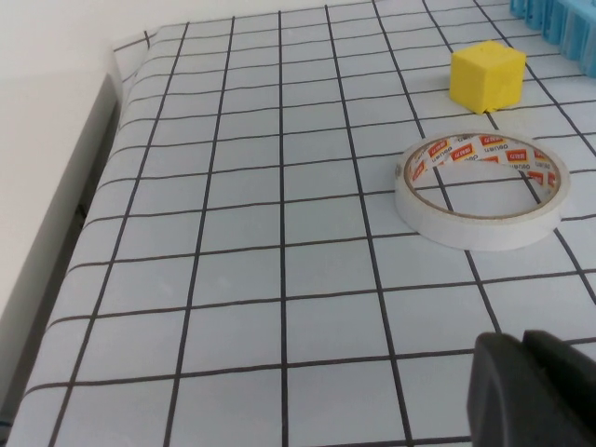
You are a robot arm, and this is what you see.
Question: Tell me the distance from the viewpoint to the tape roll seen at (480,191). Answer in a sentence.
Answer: The camera sees the tape roll seen at (480,191) at a depth of 345 mm.

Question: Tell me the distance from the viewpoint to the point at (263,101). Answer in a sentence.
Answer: The camera sees the point at (263,101) at a depth of 474 mm.

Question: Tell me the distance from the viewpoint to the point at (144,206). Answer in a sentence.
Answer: The camera sees the point at (144,206) at a depth of 375 mm.

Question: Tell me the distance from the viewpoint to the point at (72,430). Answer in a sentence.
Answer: The camera sees the point at (72,430) at a depth of 250 mm.

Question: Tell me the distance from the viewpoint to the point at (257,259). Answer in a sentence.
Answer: The camera sees the point at (257,259) at a depth of 323 mm.

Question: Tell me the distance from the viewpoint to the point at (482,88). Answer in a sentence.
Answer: The camera sees the point at (482,88) at a depth of 401 mm.

